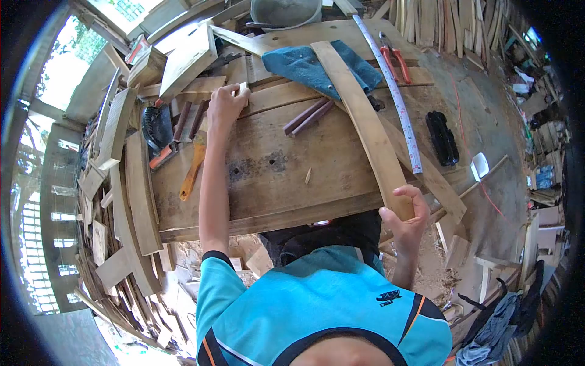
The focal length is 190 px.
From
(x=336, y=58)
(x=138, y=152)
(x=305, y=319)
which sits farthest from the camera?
(x=138, y=152)

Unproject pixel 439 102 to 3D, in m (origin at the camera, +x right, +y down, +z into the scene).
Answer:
(0.339, -0.193, 0.295)

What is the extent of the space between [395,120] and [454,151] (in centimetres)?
14.8

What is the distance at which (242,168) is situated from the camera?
1.156 feet

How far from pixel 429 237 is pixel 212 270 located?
130.3cm

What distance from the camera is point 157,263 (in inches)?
50.24

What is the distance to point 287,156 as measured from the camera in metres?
0.341

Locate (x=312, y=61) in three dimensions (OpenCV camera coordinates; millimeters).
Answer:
(46, -264, 332)

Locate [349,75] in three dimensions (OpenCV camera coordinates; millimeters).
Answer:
(112, -213, 302)

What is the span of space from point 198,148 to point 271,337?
0.369 metres

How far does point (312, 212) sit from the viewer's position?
13.27 inches

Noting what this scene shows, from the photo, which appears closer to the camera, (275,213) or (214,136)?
(214,136)

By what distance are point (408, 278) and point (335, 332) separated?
0.555ft

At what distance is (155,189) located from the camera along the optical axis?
386mm

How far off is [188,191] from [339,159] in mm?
308

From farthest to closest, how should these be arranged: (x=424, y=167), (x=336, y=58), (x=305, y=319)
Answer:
(x=336, y=58) > (x=424, y=167) > (x=305, y=319)

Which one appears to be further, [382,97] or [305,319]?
[382,97]

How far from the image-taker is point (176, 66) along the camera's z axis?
14.34 inches

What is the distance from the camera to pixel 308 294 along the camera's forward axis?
0.251 m

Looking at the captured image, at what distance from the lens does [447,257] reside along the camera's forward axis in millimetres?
867

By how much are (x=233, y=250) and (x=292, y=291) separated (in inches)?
41.61

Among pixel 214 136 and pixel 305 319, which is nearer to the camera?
pixel 305 319

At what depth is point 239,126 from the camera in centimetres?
36.5
